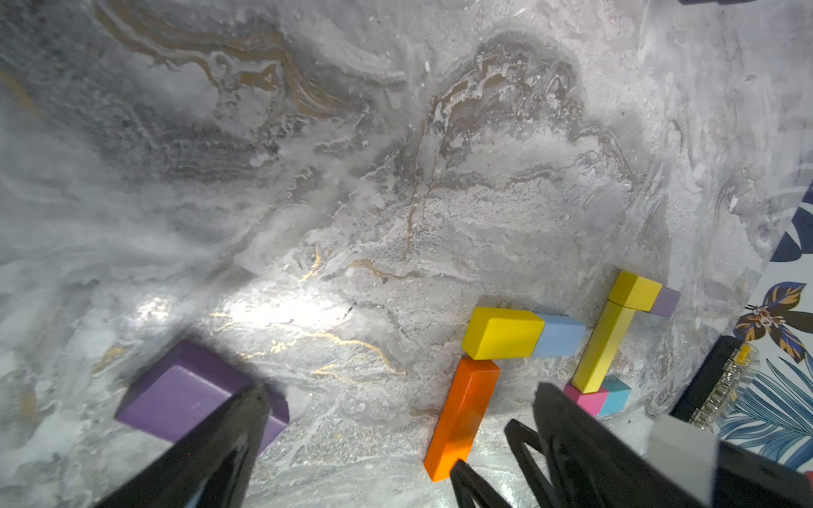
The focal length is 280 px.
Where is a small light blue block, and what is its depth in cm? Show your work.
Pixel: (563, 332)
Endpoints: (557, 356), (560, 315)
Span in pixels = √((560 − 557)² + (356 − 315)²) = 41 px
True span ≈ 3.2 cm
Distance = focal length × true span ÷ span in pixels = 280 × 3.2 ÷ 41 = 21.9 cm
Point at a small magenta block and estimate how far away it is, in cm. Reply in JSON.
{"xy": [597, 399], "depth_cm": 29.6}
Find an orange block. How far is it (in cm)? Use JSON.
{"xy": [478, 373], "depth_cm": 19.4}
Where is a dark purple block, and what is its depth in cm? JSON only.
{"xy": [667, 299], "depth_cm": 30.6}
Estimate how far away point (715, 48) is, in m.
0.236
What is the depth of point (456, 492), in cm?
19.4
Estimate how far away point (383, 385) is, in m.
0.178
